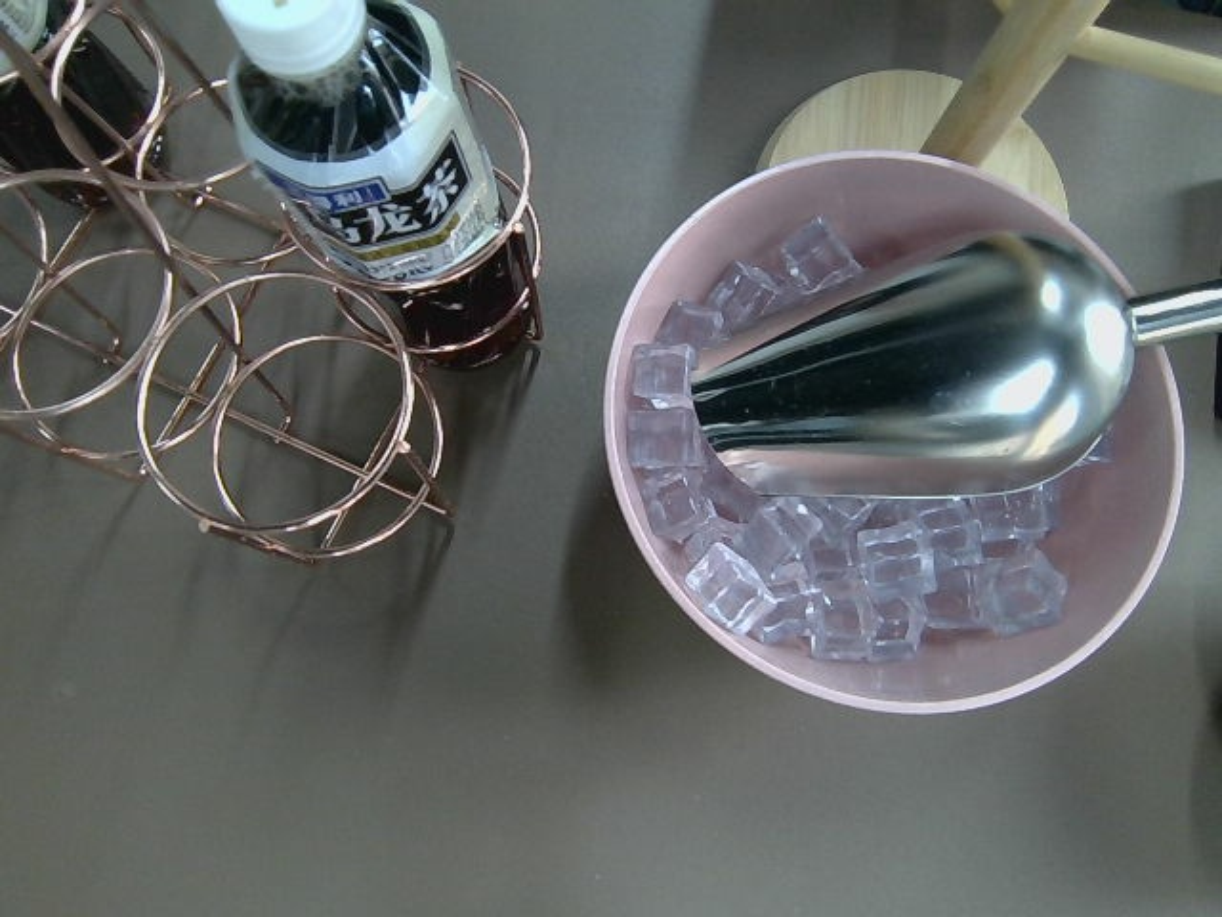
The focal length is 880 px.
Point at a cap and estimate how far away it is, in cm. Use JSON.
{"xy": [291, 39], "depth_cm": 19.8}
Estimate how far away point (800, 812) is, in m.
0.365
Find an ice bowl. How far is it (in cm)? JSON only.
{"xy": [892, 205], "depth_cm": 34.3}
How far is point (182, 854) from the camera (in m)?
0.355
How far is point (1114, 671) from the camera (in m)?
0.381
